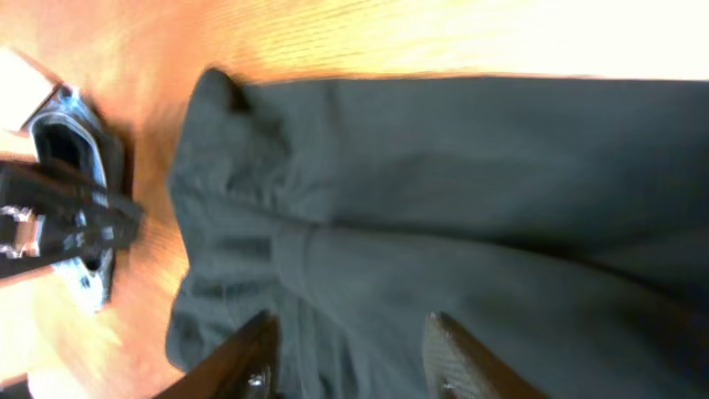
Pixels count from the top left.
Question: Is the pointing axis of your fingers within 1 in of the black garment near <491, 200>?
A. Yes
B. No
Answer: B

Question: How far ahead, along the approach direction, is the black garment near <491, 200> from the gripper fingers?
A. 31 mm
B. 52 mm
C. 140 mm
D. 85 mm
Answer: D

